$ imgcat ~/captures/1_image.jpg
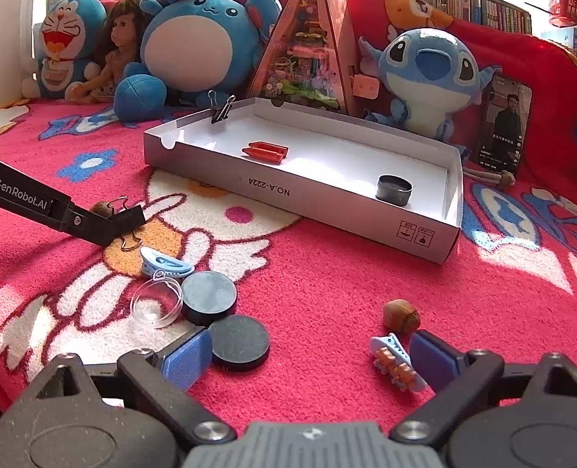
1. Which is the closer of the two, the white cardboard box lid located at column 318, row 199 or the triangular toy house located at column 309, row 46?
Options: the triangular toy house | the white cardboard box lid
the white cardboard box lid
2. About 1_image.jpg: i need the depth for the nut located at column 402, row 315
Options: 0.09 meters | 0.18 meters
0.18 meters
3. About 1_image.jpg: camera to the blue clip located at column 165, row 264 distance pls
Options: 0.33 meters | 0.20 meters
0.20 meters
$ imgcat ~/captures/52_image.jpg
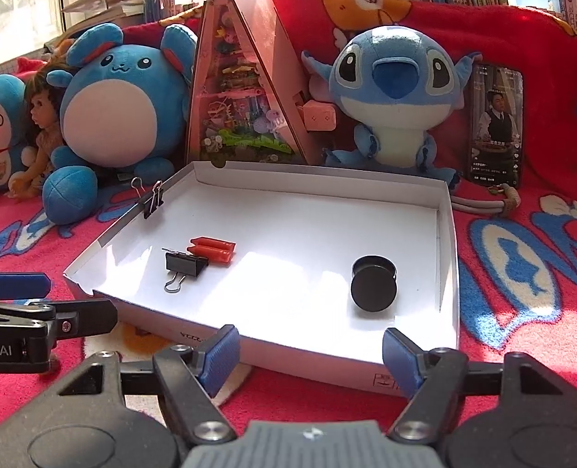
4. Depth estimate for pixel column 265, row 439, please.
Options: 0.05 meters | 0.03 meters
0.05 meters
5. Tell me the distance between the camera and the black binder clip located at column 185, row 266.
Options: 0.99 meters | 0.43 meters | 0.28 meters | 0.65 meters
0.28 meters
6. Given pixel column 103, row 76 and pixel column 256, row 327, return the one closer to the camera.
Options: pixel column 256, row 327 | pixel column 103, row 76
pixel column 256, row 327
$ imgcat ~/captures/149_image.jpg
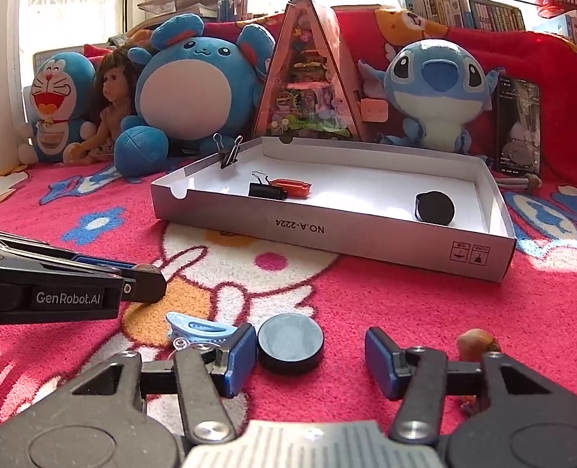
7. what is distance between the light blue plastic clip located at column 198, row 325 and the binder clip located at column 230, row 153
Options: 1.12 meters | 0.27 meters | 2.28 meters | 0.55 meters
0.27 meters
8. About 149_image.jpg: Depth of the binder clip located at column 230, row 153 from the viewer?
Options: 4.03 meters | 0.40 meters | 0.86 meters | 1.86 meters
0.40 meters
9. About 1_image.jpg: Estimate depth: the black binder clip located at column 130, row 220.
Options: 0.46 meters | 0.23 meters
0.23 meters
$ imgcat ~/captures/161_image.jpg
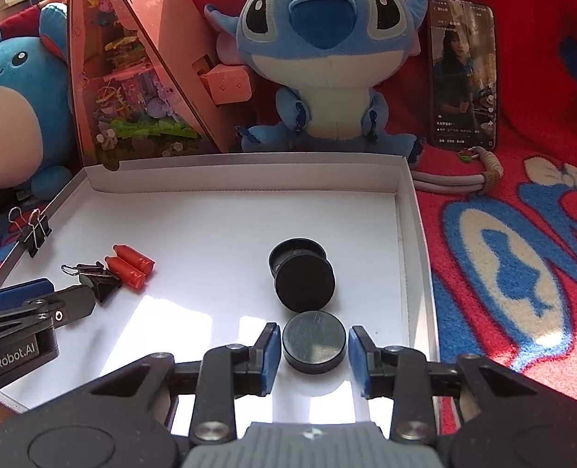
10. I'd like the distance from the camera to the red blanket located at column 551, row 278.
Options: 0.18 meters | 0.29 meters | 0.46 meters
0.18 meters
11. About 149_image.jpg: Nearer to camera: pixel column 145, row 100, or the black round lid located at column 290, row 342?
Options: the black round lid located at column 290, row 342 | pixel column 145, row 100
the black round lid located at column 290, row 342
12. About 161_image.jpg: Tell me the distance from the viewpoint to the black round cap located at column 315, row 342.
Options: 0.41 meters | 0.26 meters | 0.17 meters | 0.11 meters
0.17 meters
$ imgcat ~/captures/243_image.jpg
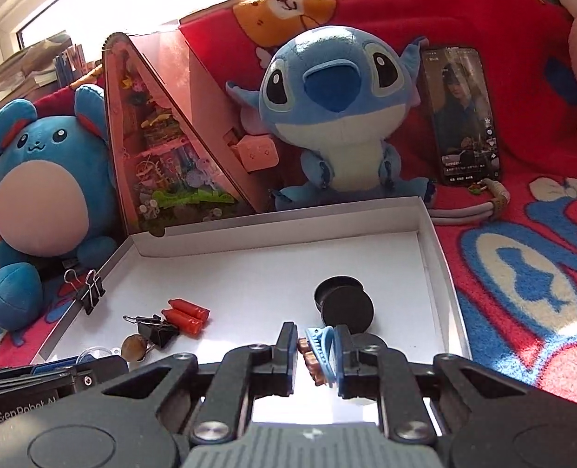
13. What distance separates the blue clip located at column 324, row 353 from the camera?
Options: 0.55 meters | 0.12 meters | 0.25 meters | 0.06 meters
0.12 meters
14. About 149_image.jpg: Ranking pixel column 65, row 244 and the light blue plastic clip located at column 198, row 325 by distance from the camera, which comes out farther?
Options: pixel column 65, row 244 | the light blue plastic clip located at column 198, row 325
pixel column 65, row 244
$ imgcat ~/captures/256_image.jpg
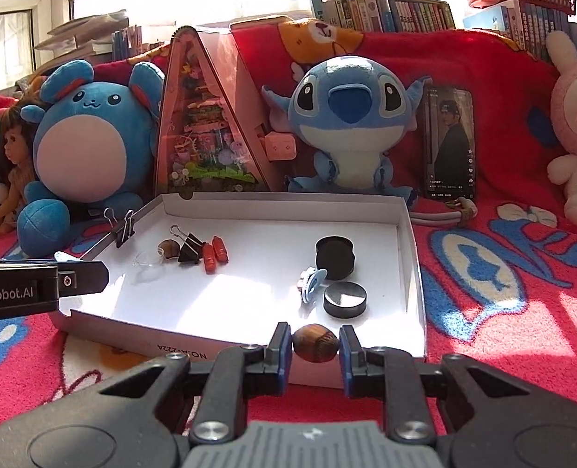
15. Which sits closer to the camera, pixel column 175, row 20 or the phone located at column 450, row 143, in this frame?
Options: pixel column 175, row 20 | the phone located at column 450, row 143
the phone located at column 450, row 143
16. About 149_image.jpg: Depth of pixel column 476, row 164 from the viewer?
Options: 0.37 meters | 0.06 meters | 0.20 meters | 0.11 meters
0.37 meters
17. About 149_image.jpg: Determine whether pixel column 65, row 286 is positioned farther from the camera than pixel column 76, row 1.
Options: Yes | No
No
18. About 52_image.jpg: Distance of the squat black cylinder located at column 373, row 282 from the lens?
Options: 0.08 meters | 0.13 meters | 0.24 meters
0.24 meters
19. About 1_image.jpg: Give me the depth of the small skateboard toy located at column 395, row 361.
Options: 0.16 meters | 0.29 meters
0.16 meters
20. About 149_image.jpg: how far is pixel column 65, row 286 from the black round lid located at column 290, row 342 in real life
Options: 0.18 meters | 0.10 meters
0.10 meters
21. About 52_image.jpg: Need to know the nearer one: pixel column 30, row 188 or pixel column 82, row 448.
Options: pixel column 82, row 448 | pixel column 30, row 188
pixel column 82, row 448
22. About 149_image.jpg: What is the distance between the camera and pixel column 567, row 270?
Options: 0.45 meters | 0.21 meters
0.21 meters
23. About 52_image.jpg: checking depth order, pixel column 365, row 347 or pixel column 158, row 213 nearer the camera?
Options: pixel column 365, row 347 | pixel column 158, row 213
pixel column 365, row 347
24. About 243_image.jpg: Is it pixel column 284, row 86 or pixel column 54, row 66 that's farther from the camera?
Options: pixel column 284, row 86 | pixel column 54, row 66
pixel column 54, row 66
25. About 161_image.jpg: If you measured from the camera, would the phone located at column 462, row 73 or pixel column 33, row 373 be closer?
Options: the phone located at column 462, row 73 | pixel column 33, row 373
pixel column 33, row 373
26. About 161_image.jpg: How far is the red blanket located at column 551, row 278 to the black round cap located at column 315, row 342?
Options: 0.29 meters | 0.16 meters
0.16 meters
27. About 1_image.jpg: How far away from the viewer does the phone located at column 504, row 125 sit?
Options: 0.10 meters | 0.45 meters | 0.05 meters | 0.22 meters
0.45 meters
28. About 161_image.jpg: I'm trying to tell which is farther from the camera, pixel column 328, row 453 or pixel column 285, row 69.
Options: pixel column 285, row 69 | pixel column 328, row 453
pixel column 285, row 69
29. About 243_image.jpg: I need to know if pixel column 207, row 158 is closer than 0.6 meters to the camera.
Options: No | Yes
Yes
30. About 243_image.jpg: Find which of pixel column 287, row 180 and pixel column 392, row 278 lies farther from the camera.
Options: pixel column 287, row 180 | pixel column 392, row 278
pixel column 287, row 180
